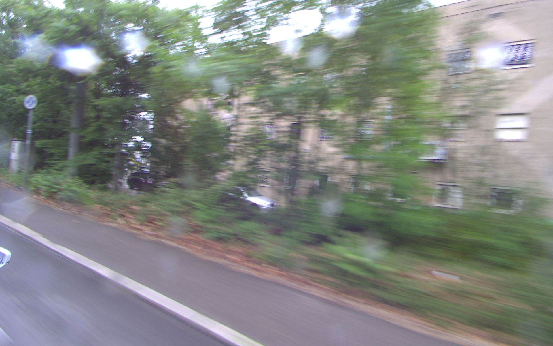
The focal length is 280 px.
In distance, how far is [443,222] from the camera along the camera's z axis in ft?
17.0

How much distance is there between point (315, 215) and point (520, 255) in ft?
9.81

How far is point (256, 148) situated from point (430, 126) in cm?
529

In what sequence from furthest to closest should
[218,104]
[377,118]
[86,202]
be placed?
[218,104]
[86,202]
[377,118]

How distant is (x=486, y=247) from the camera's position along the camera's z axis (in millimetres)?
4467

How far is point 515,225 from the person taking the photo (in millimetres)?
4509

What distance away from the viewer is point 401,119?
17.0 ft

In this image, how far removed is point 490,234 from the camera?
4.62 m

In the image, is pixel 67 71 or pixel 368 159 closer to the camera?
pixel 368 159

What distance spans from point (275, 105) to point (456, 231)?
369cm

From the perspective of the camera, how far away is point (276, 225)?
6.48 meters

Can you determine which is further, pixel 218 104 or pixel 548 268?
pixel 218 104

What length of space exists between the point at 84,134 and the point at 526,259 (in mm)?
11990

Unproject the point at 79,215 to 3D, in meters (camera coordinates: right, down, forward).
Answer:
(-4.76, 0.79, 6.83)

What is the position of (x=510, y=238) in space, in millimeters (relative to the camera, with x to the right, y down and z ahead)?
(3403, 809, 4153)

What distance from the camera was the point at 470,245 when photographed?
461 cm

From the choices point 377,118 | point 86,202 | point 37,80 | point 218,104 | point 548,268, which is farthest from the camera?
point 37,80

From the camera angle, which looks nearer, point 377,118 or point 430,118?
point 430,118

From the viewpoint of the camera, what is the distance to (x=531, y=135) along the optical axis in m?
11.8

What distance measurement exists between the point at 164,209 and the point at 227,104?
2984mm

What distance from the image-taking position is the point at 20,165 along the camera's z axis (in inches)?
411

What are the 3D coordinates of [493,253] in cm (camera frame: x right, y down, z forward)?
(310, 100, 407)

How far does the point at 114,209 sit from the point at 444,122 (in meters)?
7.34
